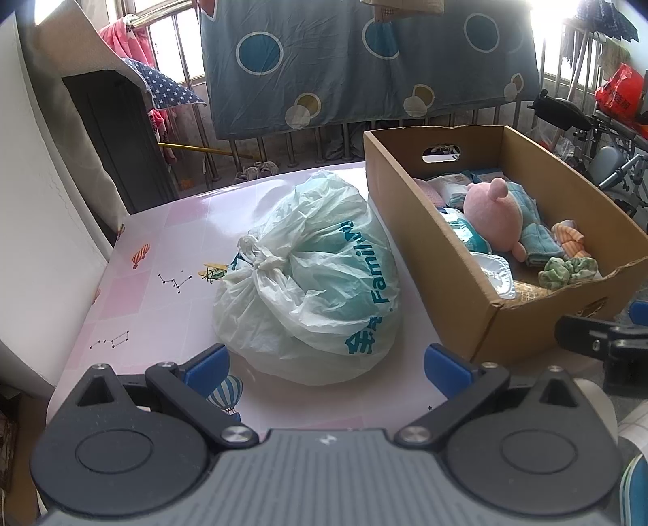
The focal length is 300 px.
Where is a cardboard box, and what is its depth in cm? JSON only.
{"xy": [466, 291], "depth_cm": 22.1}
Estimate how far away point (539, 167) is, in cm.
38.7
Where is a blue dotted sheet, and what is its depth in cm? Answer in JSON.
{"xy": [365, 61], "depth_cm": 112.4}
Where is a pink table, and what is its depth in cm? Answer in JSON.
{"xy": [170, 251], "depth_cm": 48.3}
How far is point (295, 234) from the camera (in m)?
0.303
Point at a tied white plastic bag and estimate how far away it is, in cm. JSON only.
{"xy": [312, 275], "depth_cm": 28.5}
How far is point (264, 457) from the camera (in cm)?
5.2
